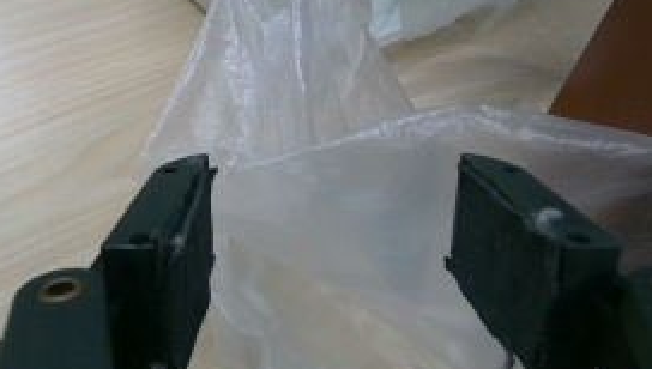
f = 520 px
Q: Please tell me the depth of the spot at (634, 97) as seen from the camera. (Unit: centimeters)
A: 13.9 centimetres or so.
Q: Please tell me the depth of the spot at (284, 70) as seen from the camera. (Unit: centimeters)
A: 15.2 centimetres or so.
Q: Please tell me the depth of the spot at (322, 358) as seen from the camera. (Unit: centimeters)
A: 18.7 centimetres or so.
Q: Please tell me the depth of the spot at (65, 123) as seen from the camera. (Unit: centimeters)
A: 24.8 centimetres or so.
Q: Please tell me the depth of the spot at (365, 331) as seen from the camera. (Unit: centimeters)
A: 19.7 centimetres or so.
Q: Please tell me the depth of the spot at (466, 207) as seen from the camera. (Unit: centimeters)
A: 9.6 centimetres or so.
